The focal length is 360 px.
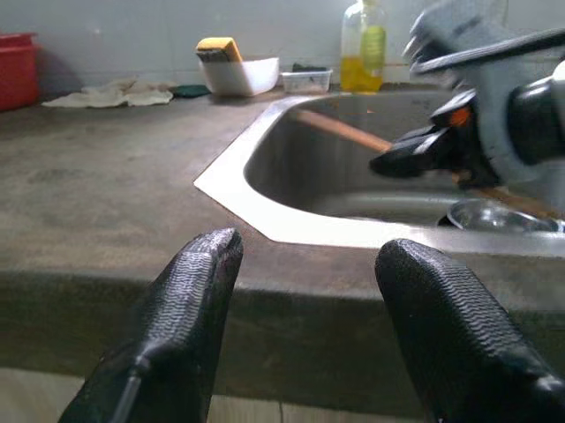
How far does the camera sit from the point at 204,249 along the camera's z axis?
82mm

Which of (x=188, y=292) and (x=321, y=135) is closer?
(x=188, y=292)

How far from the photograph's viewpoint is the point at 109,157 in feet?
1.051

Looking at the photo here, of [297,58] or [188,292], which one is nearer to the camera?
[188,292]

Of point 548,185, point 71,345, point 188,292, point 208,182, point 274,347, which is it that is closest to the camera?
point 188,292

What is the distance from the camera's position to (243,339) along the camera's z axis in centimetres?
15.6

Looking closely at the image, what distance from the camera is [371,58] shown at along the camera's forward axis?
1.798ft

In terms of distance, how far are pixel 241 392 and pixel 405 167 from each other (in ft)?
0.562

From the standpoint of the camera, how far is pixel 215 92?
571 mm

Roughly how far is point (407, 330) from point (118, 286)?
12.3cm

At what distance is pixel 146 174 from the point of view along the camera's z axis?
0.275 metres

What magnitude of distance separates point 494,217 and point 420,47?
416mm

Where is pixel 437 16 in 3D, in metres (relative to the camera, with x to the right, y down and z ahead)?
(0.085, -0.110, 0.202)

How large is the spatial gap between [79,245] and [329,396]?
144 mm

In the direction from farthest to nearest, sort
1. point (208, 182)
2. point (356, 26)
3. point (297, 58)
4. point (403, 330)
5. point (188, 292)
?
point (297, 58), point (356, 26), point (208, 182), point (403, 330), point (188, 292)

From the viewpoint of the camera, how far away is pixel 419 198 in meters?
0.618

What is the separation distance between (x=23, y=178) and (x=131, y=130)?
0.150 m

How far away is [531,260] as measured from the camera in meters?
0.149

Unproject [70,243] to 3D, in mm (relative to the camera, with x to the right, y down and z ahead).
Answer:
(-111, 17, 182)

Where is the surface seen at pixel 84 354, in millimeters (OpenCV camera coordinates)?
(-107, 76, 188)

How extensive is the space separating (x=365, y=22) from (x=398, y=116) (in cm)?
15.3

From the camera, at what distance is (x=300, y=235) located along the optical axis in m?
0.178

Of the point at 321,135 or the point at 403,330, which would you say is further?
the point at 321,135
